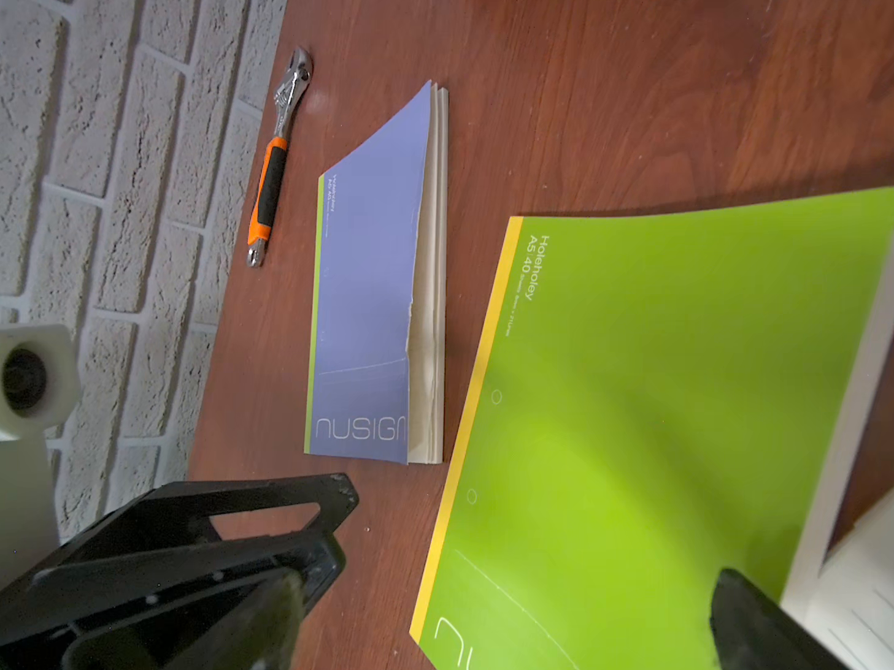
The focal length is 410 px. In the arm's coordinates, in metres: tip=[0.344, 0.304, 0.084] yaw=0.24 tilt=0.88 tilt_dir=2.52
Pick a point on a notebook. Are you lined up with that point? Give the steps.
Notebook: pixel (378, 304)
Where the gripper would land if lowered straight down: (633, 538)
Offset right in the picture ≈ -0.158 m
Offset up in the picture ≈ 0.109 m
Picture right, in the arm's axes = (cos(yaw), sin(yaw)) = (cos(0.24), sin(0.24)) = (0.971, 0.238)
Picture up, in the arm's axes = (-sin(yaw), cos(yaw)) = (-0.238, 0.971)
Move = offset right × picture right + offset up × picture up = -0.158 × (0.971, 0.238) + 0.109 × (-0.238, 0.971) = (-0.179, 0.068) m
Goal = tip + move = (0.344, 0.304) + (-0.179, 0.068) = (0.165, 0.372) m
Length of the move = √((-0.179)² + 0.068²) = 0.191 m
Lined up (within 0.02 m)? 0.191 ≥ 0.02, so no
